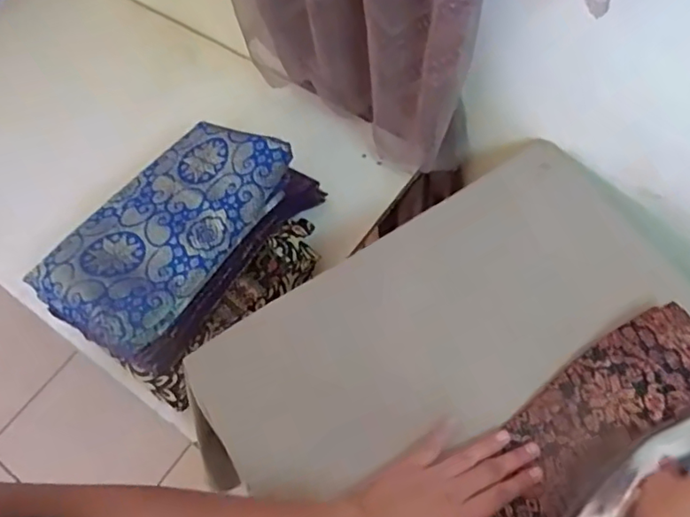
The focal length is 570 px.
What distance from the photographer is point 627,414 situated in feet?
1.673

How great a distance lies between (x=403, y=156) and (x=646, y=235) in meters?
0.332

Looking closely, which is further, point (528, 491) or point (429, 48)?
point (429, 48)

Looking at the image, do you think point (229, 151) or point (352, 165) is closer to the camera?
point (229, 151)

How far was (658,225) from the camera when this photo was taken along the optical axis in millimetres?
626

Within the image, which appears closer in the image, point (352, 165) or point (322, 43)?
point (322, 43)

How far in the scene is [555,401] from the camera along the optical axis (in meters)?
0.517

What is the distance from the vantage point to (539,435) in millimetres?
504

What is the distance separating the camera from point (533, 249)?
0.665 meters

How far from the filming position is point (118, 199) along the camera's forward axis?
0.700 metres

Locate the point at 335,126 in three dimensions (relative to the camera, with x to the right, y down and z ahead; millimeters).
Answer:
(-14, -194, 831)

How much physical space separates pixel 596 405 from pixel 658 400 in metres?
0.056

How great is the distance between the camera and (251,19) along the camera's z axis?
2.412ft

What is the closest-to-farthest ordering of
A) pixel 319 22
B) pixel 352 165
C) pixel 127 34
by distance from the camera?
pixel 319 22 → pixel 352 165 → pixel 127 34

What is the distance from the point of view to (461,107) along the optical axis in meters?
0.694

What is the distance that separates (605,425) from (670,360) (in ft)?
0.277

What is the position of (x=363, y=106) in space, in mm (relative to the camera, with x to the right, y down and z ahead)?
(26, -212, 791)

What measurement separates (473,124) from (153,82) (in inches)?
21.23

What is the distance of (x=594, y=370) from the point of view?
0.524 m

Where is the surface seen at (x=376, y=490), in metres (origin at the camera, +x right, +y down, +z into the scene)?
(0.025, 0.189, 0.459)

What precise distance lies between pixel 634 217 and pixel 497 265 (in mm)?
157

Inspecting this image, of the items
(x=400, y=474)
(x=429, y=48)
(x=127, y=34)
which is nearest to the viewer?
(x=400, y=474)

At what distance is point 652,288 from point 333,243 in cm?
38.7
